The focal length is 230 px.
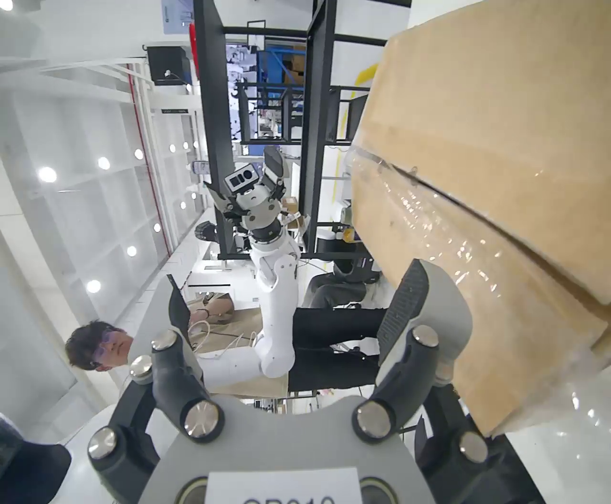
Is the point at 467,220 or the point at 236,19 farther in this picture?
the point at 236,19

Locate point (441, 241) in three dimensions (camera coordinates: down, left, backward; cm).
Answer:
(-0.8, -11.7, -18.9)

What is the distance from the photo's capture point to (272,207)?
0.412 metres

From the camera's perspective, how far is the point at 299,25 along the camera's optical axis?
8.347ft

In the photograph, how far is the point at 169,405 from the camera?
0.204 ft

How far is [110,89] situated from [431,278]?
5.735m

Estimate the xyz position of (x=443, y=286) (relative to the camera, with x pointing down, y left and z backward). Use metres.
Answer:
(0.013, -0.052, -0.083)

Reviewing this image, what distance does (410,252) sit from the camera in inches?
9.14

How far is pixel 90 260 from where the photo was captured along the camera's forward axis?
12.242 ft

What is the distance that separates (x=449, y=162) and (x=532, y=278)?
97mm

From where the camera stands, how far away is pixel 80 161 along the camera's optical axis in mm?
3478

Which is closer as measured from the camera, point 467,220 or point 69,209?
point 467,220

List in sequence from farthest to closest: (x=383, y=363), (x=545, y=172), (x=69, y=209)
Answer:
1. (x=69, y=209)
2. (x=545, y=172)
3. (x=383, y=363)

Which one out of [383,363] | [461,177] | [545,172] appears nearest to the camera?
[383,363]

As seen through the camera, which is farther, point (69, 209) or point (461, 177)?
point (69, 209)

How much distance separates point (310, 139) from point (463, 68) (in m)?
0.702

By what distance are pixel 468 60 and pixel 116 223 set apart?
5322 mm

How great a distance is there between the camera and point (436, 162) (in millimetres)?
184

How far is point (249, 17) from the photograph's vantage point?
2.475m

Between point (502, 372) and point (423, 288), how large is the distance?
0.368 ft

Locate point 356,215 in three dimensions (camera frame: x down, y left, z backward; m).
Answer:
(-0.055, -0.087, -0.361)

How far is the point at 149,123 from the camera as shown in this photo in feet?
13.932

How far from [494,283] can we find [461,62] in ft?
0.517
